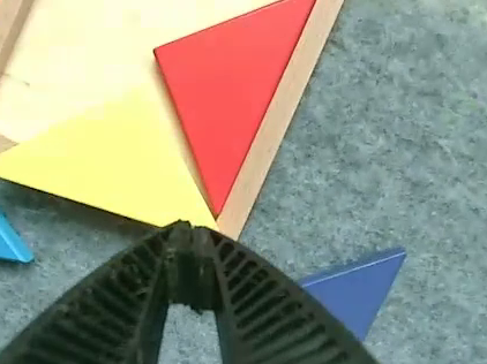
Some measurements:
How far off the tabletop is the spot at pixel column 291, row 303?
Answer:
10.8 cm
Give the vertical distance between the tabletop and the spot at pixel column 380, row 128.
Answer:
0.0 cm
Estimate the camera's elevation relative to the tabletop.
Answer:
20.4 cm
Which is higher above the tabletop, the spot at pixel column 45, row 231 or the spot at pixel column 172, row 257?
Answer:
the spot at pixel column 172, row 257
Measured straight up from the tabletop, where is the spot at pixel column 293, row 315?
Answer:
11.1 cm
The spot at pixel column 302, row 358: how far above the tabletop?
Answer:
12.1 cm
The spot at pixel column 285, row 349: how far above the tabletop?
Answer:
11.9 cm
